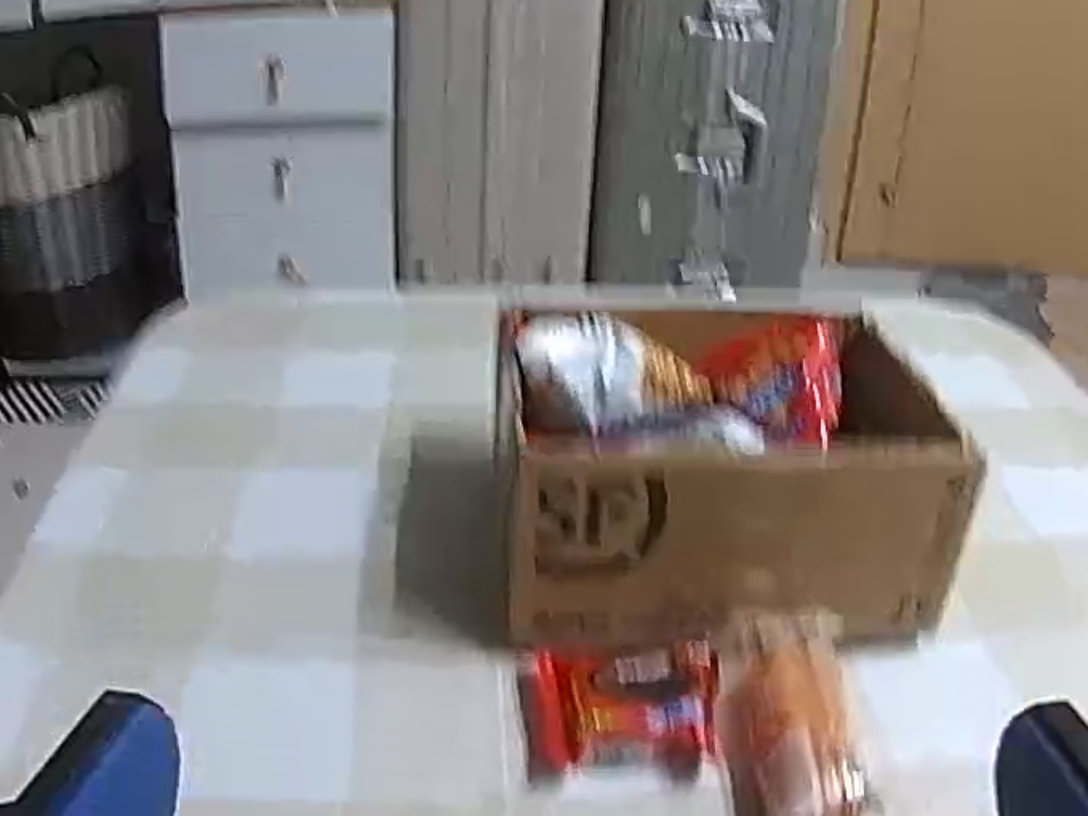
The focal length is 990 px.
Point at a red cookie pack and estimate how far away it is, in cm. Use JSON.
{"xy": [615, 712], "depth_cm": 45.1}
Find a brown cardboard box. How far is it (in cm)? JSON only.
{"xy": [727, 487], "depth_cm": 47.1}
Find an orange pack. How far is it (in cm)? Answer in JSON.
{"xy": [791, 743], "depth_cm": 41.8}
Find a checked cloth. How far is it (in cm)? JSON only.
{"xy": [293, 535], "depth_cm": 57.6}
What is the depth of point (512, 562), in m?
0.488
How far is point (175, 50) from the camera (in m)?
1.508
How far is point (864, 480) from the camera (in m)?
0.475
